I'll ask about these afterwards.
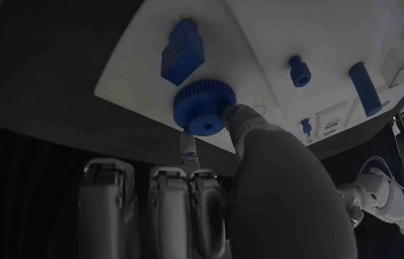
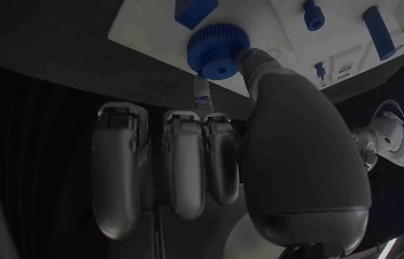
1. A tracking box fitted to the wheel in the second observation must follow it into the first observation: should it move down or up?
down
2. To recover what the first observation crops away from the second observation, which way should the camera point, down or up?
down
